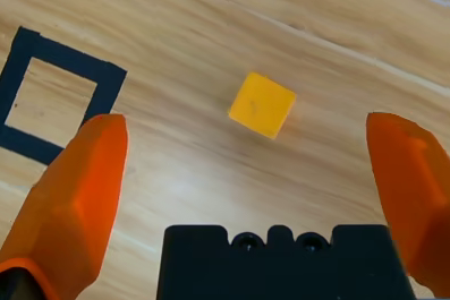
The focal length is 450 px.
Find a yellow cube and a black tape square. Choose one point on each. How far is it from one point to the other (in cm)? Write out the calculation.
Yellow cube: pixel (263, 103), depth ≈ 33.6 cm
Black tape square: pixel (28, 46), depth ≈ 38.2 cm
Gap in the image plane ≈ 20.5 cm
Depth gap = 38.2 - 33.6 = 4.6 cm
Distance = sqrt(gap in the image plane^2 + depth gap^2) = sqrt(20.5^2 + 4.6^2) = 21.0 cm
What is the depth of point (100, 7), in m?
0.380
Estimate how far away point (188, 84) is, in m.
0.377
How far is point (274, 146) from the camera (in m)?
0.374
